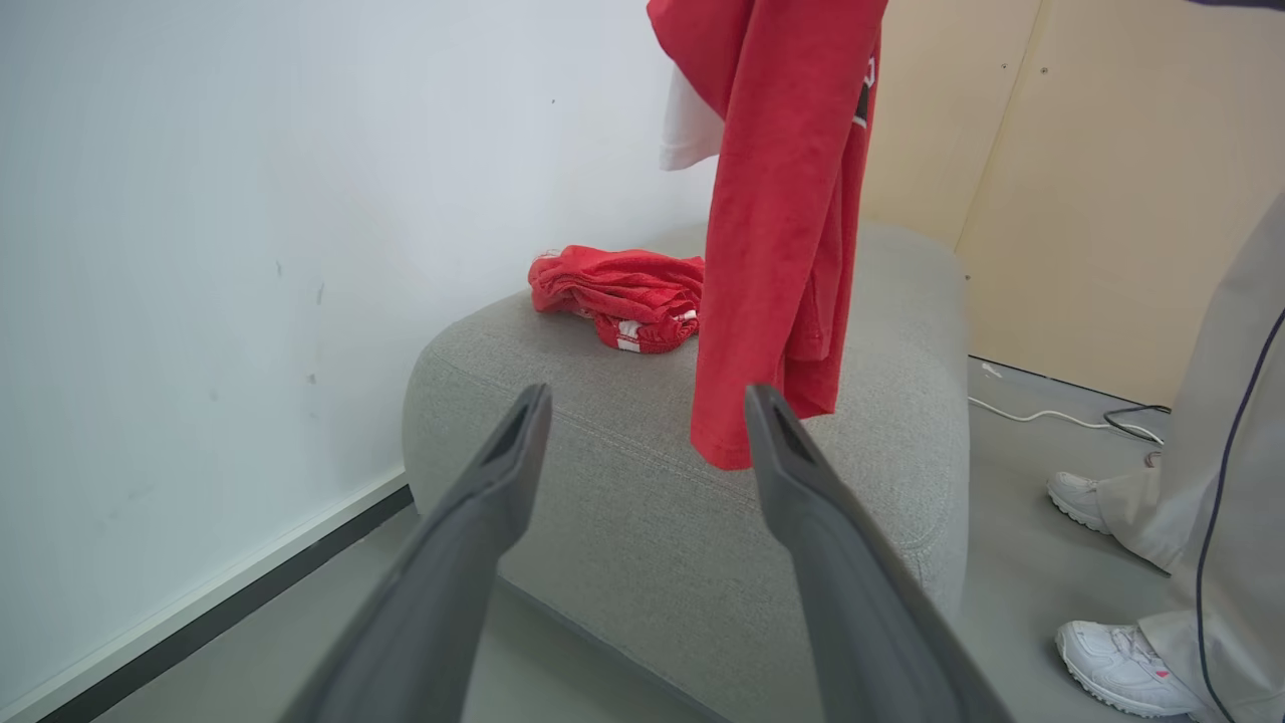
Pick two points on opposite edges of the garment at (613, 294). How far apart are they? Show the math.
Real size ≈ 9.2 cm
Opposite edges: (607, 344), (619, 252)
Size in pixels = √((619 − 607)² + (344 − 252)²) = 93 px
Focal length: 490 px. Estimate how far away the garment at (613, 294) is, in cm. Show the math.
Depth = focal length × real size / size in pixels = 490 × 9.2 / 93 = 48.5 cm
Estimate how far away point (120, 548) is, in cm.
43.5
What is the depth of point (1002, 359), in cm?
141.6
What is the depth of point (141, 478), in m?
0.435
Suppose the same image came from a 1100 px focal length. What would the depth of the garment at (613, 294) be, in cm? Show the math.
Depth = focal length × real size / size in pixels = 1100 × 9.2 / 93 = 108.8 cm
